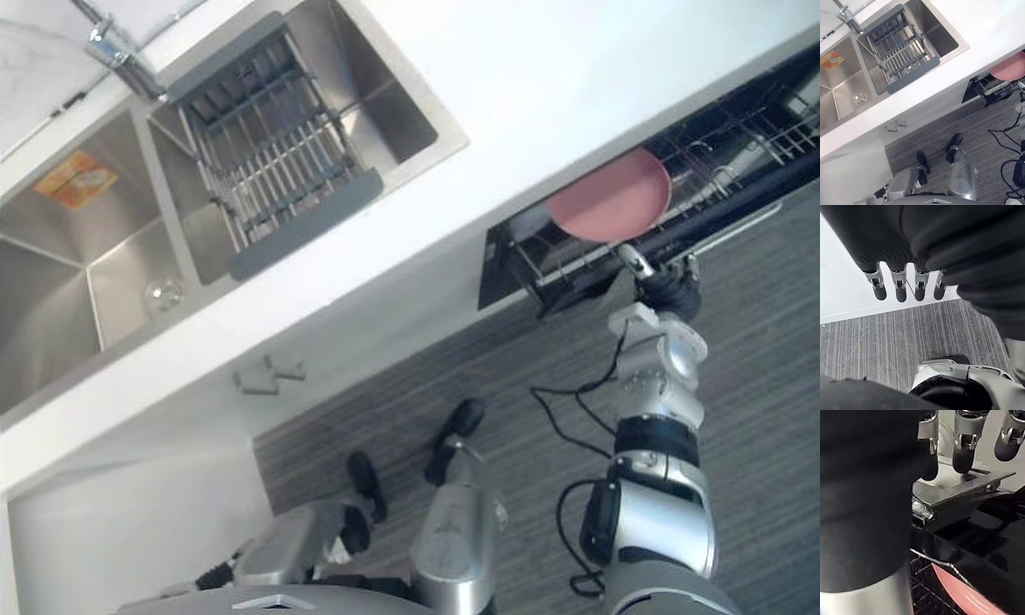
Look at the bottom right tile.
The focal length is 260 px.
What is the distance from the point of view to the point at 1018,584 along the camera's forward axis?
0.13 meters

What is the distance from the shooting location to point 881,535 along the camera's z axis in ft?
0.20

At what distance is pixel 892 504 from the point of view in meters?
0.06

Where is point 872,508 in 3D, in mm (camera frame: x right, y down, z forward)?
(-11, -1, 58)

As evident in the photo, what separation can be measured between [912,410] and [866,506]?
0.02 metres

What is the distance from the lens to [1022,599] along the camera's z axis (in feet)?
0.39

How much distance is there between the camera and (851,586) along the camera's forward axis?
0.209ft

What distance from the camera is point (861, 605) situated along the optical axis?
2.61 inches

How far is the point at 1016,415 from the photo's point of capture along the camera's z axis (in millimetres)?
146

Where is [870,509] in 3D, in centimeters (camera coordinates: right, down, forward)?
(-1.1, 0.0, 5.8)

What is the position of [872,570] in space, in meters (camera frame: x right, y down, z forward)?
(-0.012, 0.015, 0.064)

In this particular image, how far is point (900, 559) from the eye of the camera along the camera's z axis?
7.1 centimetres

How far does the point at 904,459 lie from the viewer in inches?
2.43
